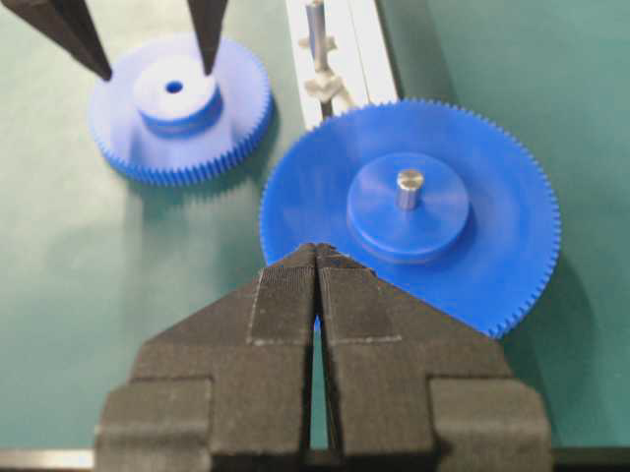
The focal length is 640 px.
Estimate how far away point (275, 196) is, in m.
0.330
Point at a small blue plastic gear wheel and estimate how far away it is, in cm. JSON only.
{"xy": [171, 125], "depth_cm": 39.6}
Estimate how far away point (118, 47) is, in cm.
46.6
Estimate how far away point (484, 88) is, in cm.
42.4
